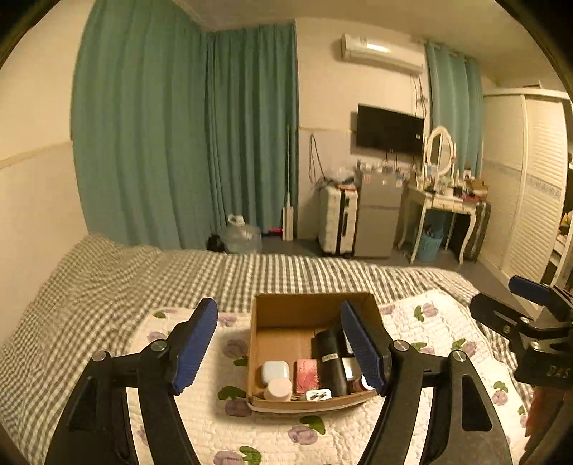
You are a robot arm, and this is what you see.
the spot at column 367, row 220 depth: 1801mm.
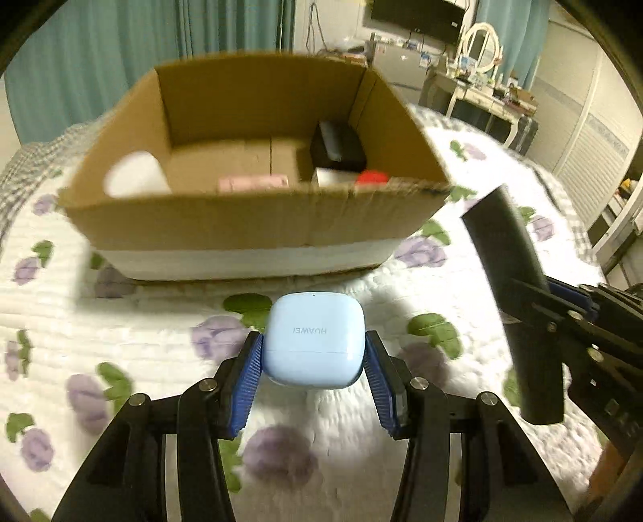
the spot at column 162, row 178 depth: 105mm.
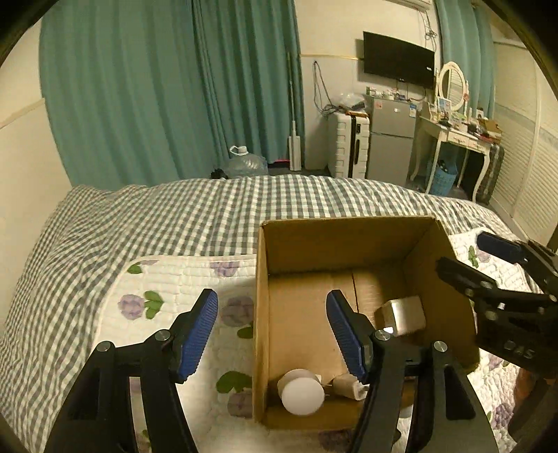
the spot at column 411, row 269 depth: 258mm.
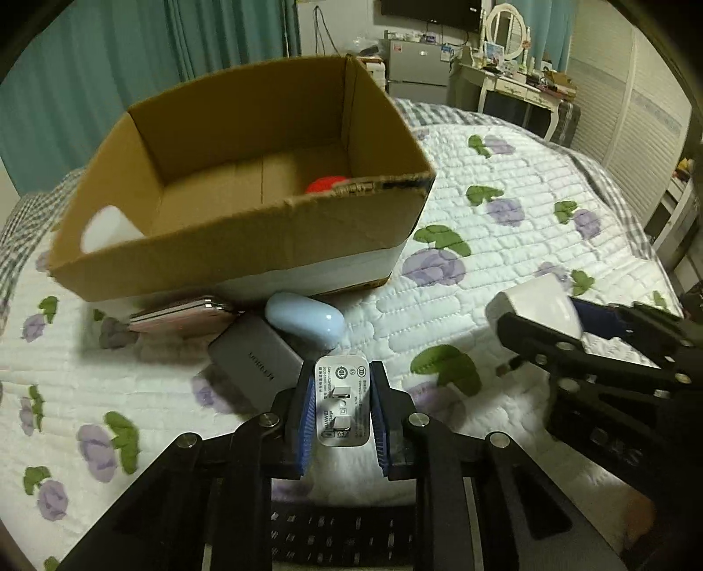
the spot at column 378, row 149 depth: 165mm.
